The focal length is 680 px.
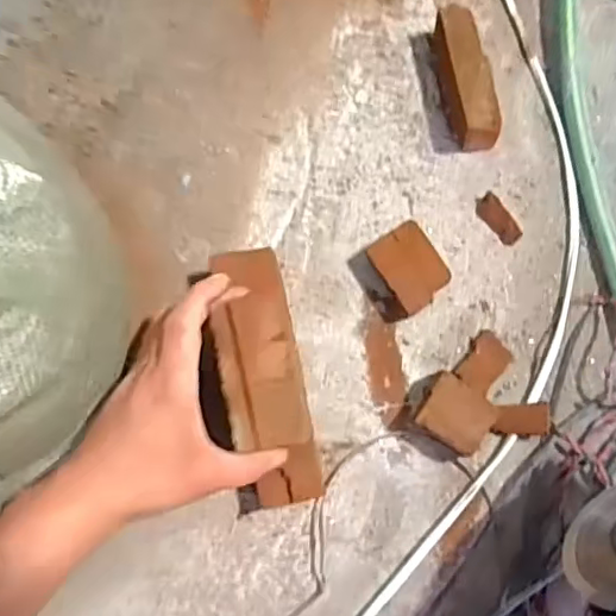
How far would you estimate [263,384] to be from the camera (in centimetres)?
44.7

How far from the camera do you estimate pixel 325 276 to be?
22.33 inches

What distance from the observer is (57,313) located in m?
0.422

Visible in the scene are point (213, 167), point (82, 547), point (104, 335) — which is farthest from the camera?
point (213, 167)

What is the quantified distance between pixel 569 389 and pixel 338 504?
0.696ft

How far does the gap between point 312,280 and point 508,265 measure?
164 millimetres

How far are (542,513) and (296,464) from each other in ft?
0.673

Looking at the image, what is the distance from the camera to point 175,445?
43.1 cm

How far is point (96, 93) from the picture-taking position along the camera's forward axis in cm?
60.4

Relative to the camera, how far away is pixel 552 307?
546mm

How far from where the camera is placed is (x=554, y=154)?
0.565 metres

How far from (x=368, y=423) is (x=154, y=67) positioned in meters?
0.336

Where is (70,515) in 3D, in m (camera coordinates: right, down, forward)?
(-0.129, 0.118, 0.407)

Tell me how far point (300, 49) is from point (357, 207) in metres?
0.140

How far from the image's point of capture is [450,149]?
1.894 feet

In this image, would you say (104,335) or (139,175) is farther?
(139,175)

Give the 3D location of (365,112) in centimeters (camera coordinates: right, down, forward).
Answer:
(5.2, -16.3, 58.7)

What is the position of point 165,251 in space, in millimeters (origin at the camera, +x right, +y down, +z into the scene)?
(-105, -42, 567)

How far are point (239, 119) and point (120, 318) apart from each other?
187 mm

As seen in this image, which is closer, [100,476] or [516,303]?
[100,476]

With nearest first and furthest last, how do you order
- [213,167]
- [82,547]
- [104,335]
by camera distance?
[82,547] → [104,335] → [213,167]

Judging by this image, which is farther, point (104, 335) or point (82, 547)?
point (104, 335)

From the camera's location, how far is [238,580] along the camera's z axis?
530 millimetres
